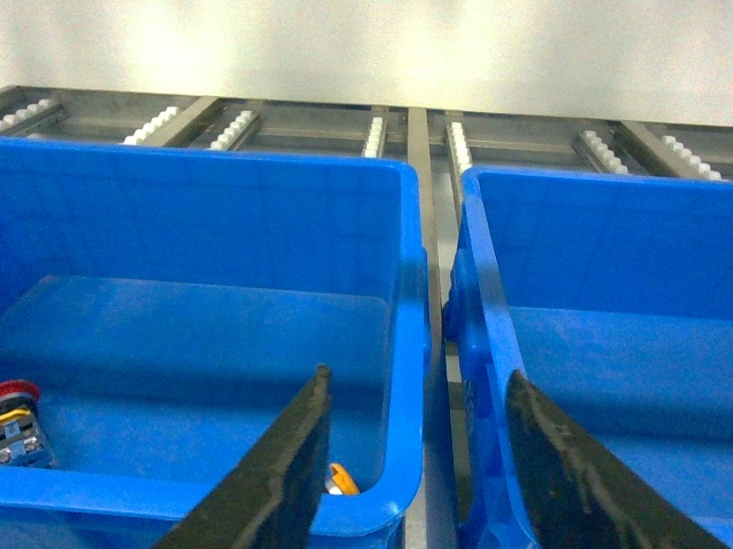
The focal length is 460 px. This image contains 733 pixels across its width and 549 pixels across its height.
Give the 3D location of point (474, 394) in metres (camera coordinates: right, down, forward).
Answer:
(0.065, 0.070, 0.297)

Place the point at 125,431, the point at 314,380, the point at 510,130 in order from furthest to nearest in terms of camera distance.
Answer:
the point at 510,130, the point at 125,431, the point at 314,380

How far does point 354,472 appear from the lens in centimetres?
36.3

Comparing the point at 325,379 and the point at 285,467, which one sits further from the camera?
the point at 325,379

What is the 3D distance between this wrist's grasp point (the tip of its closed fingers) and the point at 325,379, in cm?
1.9

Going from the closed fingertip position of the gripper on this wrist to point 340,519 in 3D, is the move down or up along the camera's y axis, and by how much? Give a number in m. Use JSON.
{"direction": "down", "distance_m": 0.065}

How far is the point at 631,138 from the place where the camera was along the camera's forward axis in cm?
93.5

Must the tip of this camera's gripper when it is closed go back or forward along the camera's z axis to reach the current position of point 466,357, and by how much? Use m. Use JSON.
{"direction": "forward", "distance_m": 0.185}

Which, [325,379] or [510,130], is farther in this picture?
[510,130]

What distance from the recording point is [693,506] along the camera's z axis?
363mm

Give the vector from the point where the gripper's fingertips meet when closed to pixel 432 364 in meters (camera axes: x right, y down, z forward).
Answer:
(0.045, 0.049, 0.321)

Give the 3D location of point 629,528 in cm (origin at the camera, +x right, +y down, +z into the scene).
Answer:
(3.4, 3.3, 6.2)

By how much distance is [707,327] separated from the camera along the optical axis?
50.4cm

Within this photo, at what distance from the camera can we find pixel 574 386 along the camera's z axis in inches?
17.48

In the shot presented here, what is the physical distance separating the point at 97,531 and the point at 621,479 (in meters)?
0.214

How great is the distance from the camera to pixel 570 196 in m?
0.426

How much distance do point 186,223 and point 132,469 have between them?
23.6 cm

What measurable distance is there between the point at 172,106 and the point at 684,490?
1124 millimetres

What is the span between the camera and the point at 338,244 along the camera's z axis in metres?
0.473

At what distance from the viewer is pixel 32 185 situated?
1.507 ft

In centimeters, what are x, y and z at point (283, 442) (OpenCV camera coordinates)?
(-1.5, 2.6, 7.7)

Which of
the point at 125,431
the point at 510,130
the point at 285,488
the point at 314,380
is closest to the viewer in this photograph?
the point at 285,488

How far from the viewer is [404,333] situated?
0.846 ft

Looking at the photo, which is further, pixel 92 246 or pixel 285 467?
pixel 92 246

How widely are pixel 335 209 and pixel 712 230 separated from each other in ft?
1.190

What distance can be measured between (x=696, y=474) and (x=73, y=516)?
1.448ft

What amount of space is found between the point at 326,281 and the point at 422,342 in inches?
10.60
